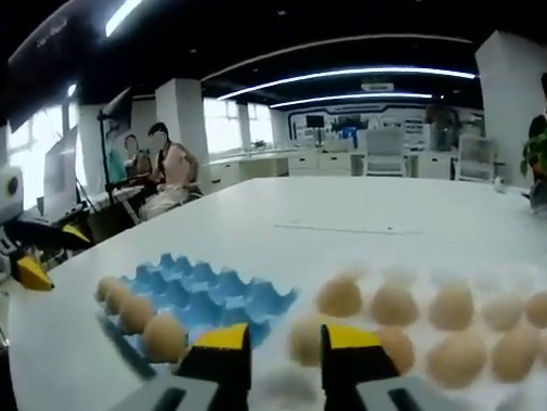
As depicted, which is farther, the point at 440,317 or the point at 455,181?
the point at 455,181

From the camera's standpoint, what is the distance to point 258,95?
235.57 inches

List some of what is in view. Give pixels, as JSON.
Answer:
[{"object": "white tray", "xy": [479, 385]}]

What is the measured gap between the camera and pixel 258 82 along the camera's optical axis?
4.949m

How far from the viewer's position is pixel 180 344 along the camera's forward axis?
139 millimetres

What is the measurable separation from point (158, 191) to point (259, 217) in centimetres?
201.5

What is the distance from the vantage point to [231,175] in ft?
10.918

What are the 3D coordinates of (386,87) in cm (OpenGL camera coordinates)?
(303.3, 332.8, -511.2)

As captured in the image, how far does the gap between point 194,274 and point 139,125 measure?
5.098 metres

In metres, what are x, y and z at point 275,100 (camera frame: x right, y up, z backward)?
(0.031, 3.124, -6.246)

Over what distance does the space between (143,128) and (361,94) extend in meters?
5.663

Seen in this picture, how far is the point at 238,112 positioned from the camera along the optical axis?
19.689ft

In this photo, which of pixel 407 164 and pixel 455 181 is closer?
pixel 455 181

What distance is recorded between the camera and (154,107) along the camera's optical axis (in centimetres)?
433.1

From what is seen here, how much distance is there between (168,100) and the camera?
12.505 feet

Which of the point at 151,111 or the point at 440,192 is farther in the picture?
the point at 151,111

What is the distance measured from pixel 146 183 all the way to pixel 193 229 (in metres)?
1.977

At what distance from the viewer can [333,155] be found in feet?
8.309
